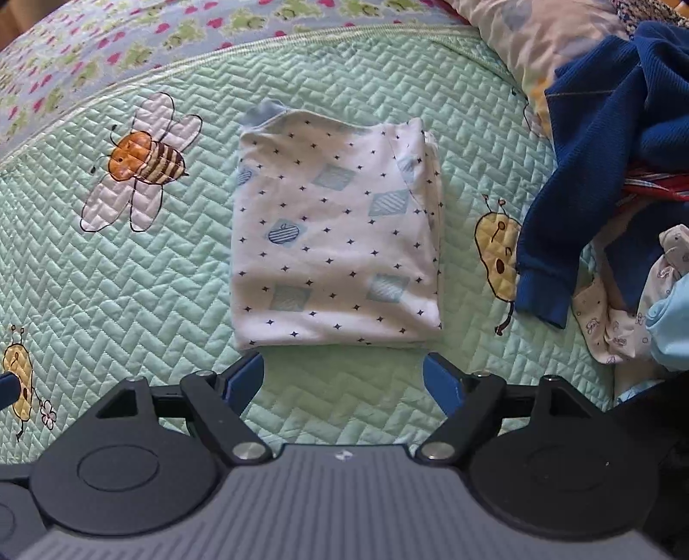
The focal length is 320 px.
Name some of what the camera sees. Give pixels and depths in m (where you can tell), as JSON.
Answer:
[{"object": "dark blue sweater", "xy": [612, 141]}, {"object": "pillow", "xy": [538, 38], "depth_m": 0.257}, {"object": "green quilted bedspread", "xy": [171, 275], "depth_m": 0.266}]

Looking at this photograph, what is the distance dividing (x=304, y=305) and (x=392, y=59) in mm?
340

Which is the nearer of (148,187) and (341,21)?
(148,187)

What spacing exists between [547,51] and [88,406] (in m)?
0.641

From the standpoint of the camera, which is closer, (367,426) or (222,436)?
(222,436)

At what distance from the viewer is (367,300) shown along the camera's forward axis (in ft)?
0.833

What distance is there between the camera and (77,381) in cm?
22.7

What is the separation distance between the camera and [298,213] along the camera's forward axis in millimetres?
263

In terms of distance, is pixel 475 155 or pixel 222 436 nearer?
pixel 222 436

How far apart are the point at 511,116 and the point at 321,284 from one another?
1.133ft

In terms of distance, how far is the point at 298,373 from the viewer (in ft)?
0.842

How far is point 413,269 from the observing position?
252 mm

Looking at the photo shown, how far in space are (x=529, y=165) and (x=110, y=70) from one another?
0.632 m

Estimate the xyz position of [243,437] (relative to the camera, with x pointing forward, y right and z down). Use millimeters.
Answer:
(61, -22, 34)

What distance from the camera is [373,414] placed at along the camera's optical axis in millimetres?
255

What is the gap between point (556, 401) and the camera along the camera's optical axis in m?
0.077

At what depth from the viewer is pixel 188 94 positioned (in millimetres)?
314

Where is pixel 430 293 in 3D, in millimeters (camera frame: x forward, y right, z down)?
(251, 68, 11)
